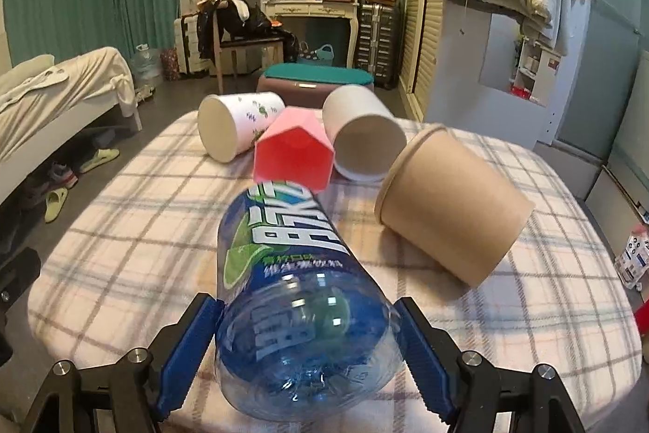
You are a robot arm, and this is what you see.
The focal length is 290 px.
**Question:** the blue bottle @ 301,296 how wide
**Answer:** About 5.7cm.

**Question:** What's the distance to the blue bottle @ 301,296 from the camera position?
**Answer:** About 9.0cm.

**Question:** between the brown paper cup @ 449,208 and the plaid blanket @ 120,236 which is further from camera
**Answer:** The plaid blanket.

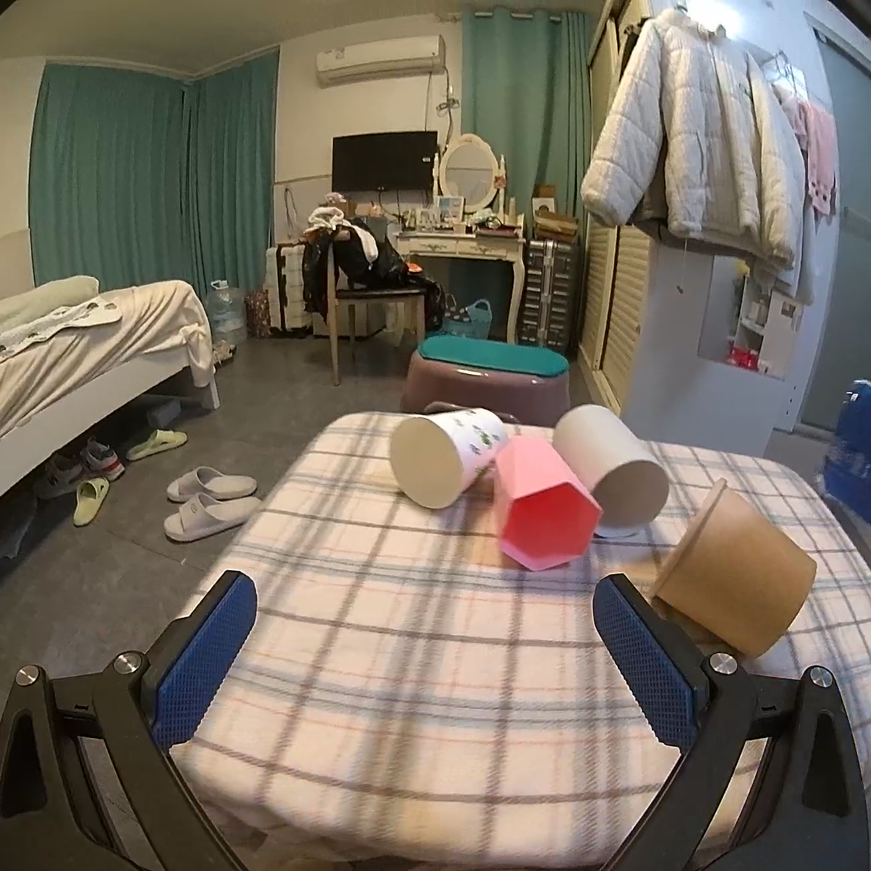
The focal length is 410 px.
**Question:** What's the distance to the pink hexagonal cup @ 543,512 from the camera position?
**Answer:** About 24.1cm.

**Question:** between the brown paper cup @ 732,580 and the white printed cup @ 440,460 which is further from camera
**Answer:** The white printed cup.

